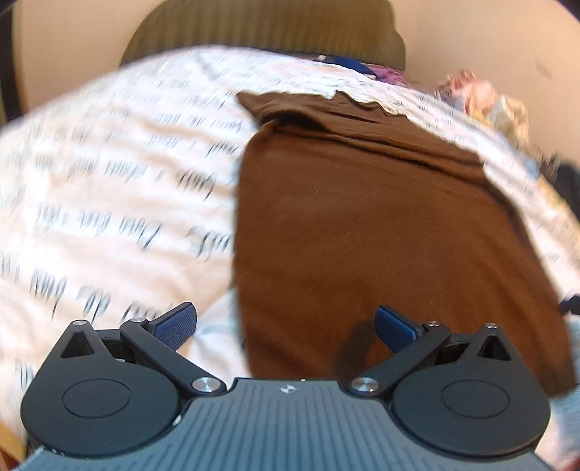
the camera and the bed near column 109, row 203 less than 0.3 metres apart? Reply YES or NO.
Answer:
YES
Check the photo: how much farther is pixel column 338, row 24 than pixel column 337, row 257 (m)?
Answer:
0.971 metres
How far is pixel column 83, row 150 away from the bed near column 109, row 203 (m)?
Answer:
0.105 metres
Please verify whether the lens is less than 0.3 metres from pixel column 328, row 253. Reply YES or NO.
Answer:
YES
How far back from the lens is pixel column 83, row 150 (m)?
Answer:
0.208 metres
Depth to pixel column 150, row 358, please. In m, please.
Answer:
0.068 metres
